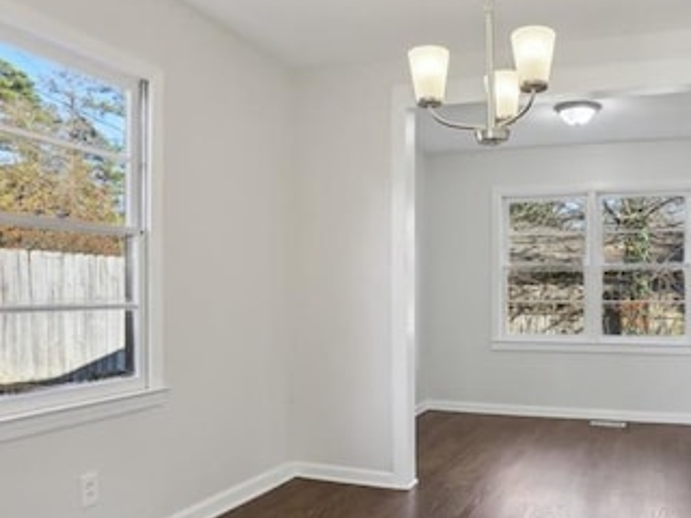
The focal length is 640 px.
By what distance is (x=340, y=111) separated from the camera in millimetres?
4140

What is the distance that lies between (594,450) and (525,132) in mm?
2711

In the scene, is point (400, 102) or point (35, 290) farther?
point (400, 102)

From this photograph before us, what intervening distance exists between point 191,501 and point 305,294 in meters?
1.40

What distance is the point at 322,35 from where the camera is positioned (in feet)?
12.1

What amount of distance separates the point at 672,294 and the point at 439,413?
97.3 inches

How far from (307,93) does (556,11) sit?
169 centimetres

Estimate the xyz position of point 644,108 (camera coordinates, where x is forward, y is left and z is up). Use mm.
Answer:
(4574, -2238, 1123)

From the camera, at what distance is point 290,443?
417 centimetres

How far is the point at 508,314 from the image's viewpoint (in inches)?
243

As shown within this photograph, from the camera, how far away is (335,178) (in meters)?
4.13

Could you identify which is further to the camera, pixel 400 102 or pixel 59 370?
pixel 400 102

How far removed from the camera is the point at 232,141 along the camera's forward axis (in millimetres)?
3735

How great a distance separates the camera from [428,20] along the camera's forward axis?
3373 millimetres

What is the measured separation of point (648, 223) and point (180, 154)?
13.9ft

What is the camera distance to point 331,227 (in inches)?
162

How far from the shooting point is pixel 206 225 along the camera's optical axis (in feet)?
11.6

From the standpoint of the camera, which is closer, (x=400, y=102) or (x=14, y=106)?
(x=14, y=106)

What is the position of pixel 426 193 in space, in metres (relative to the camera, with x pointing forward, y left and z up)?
(6.46, -0.84, 0.66)

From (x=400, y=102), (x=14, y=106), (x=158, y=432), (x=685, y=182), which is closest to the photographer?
(x=14, y=106)

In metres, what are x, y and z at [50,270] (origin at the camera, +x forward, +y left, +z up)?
(2.79, 1.14, -0.06)

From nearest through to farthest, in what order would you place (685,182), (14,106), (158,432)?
1. (14,106)
2. (158,432)
3. (685,182)

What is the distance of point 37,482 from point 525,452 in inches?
126
